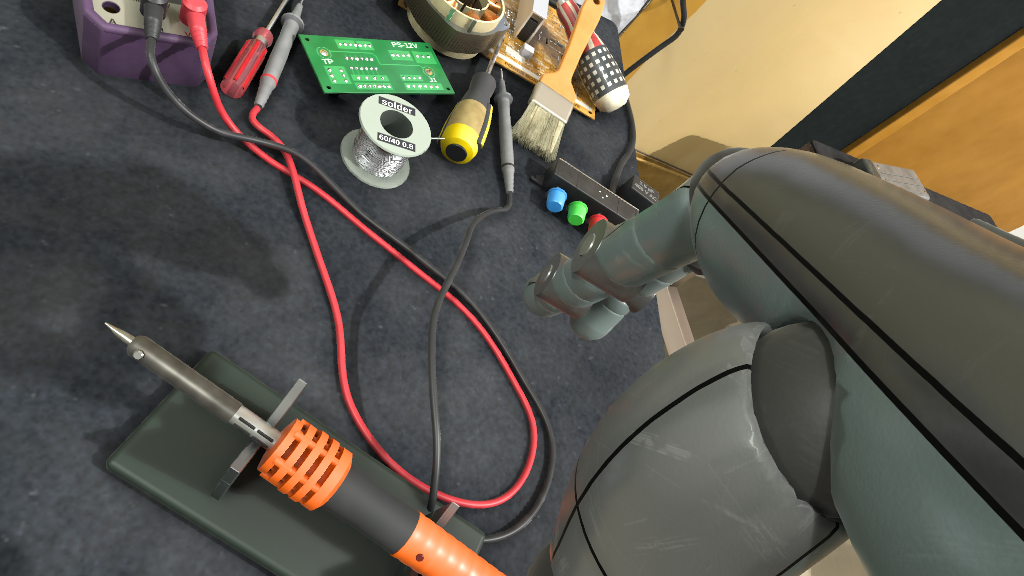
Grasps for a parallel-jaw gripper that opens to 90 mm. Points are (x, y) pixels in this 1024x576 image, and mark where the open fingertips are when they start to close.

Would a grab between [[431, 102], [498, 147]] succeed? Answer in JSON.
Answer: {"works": true}

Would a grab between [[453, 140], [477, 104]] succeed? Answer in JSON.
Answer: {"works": false, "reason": "too_narrow"}

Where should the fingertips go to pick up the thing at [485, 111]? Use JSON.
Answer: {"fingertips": [[436, 103], [494, 140]]}

